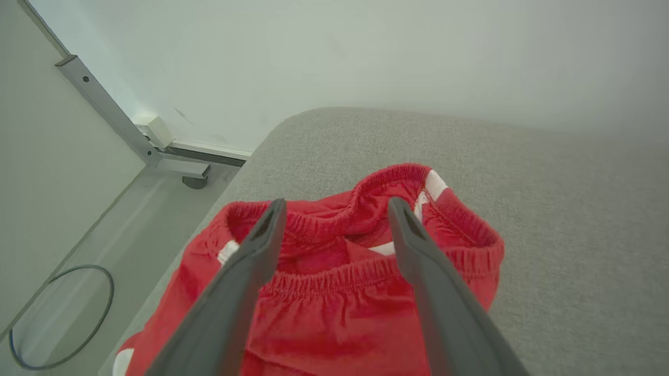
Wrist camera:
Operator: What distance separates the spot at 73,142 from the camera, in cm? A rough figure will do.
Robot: ~54 centimeters.
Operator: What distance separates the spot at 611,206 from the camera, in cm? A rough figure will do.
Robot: ~19 centimeters.
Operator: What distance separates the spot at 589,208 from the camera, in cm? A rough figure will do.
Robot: ~19 centimeters.
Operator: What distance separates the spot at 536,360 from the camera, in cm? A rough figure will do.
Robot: ~14 centimeters.
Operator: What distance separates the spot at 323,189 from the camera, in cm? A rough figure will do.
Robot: ~24 centimeters.
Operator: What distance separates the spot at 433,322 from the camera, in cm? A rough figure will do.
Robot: ~7 centimeters.
